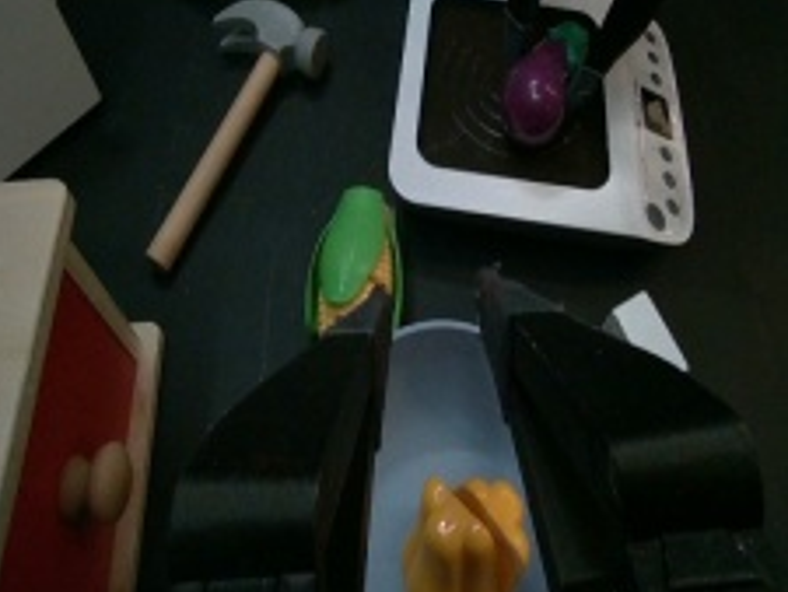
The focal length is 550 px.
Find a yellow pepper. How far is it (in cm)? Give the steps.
Location: (467, 558)
Opposite edges: (404, 567), (523, 567)
Size in the image = 523 - 404 = 119 px
True size: about 4.7 cm
Depth = focal length * true size / size in the image = 550 * 4.7 / 119 = 21.7 cm
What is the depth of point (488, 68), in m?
0.348
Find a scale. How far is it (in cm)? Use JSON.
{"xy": [618, 166], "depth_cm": 31.6}
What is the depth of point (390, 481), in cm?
26.3
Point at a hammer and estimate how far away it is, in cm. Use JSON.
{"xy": [271, 29], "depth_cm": 36.1}
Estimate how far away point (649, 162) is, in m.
0.323
